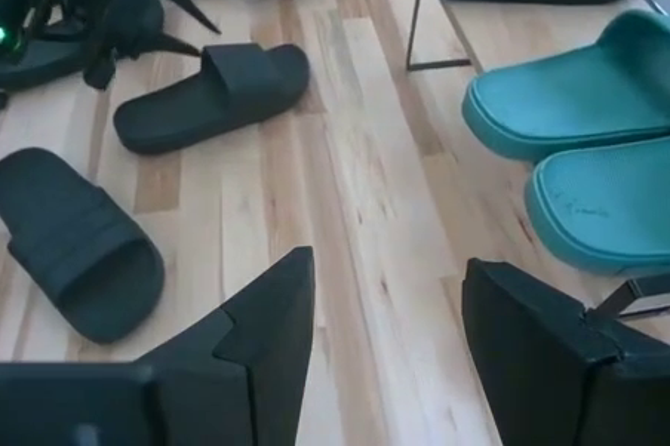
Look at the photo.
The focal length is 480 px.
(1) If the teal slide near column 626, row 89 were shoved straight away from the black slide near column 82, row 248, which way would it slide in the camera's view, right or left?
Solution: Right.
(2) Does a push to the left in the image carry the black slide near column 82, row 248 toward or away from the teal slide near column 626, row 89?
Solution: Away from.
